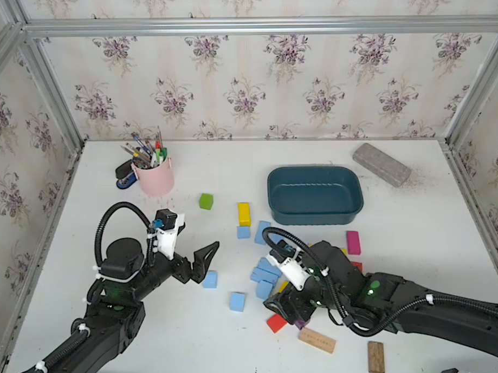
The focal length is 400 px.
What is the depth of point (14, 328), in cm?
90.7
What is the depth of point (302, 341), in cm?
84.6
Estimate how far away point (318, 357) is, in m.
0.831
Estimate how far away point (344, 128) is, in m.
1.246
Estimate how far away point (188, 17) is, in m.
0.977
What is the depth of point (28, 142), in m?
1.013
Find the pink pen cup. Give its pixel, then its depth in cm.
(157, 181), 103.3 cm
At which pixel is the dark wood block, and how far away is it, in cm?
(375, 348), 82.7 cm
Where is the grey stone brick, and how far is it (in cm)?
(381, 163), 113.7 cm
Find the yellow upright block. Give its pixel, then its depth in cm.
(243, 210), 105.0 cm
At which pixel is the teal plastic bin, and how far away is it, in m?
(298, 195), 1.100 m
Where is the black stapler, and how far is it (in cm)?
(126, 175), 108.6 cm
